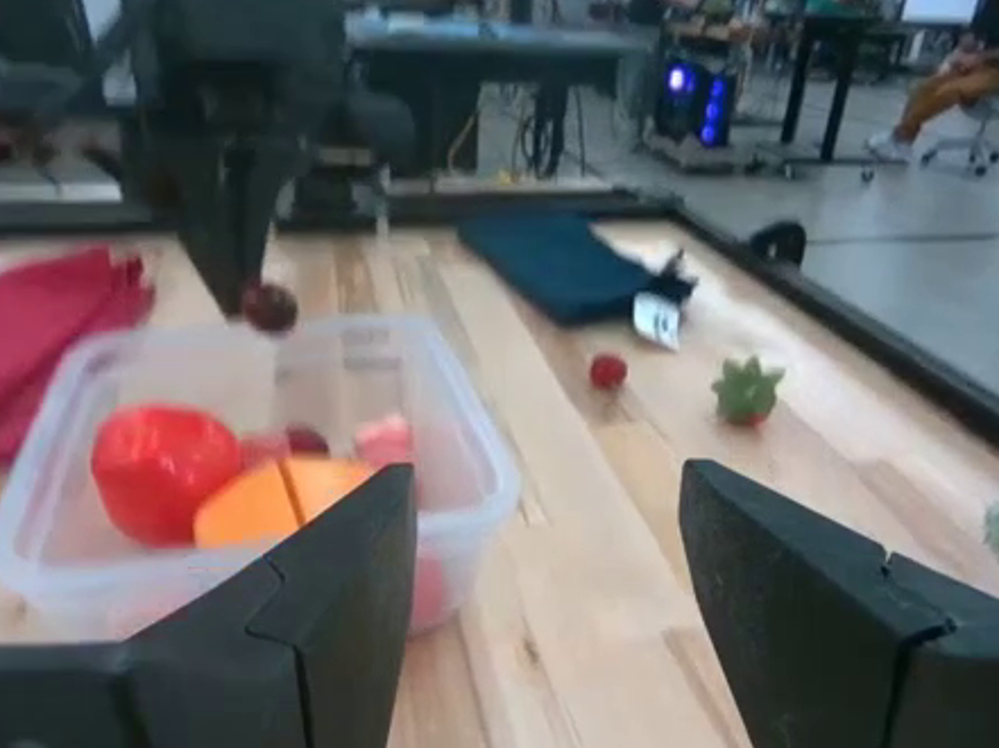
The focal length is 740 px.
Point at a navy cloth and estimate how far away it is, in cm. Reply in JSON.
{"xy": [556, 264], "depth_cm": 61.0}
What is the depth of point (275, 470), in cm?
30.3
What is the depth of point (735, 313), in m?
0.575
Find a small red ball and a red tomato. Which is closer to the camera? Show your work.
Small red ball: pixel (605, 370), depth ~ 45.8 cm
Red tomato: pixel (168, 452), depth ~ 29.2 cm
Compare the depths: 29.2 < 45.8
Closer to the camera: red tomato
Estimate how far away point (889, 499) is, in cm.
37.0
